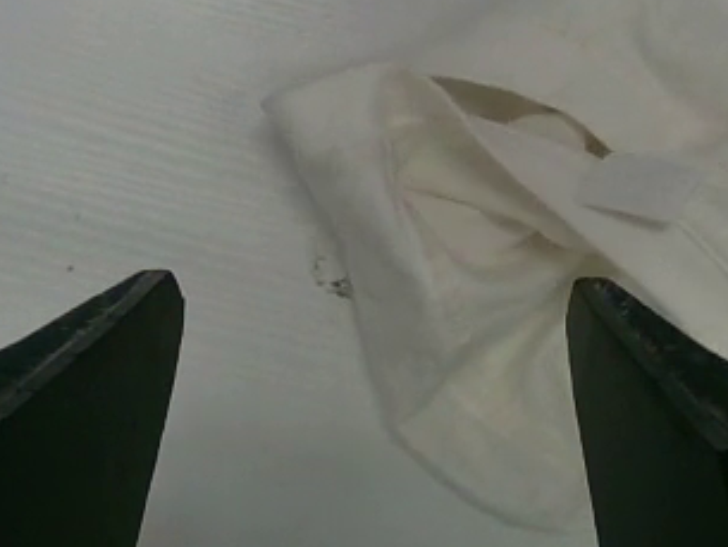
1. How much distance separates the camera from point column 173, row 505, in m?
0.303 m
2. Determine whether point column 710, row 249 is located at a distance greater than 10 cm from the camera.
Yes
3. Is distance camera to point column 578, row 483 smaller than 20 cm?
No
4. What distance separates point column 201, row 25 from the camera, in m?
0.283 m
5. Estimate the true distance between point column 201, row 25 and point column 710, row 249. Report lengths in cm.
16.5 cm
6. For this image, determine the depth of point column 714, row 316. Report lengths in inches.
10.2 in
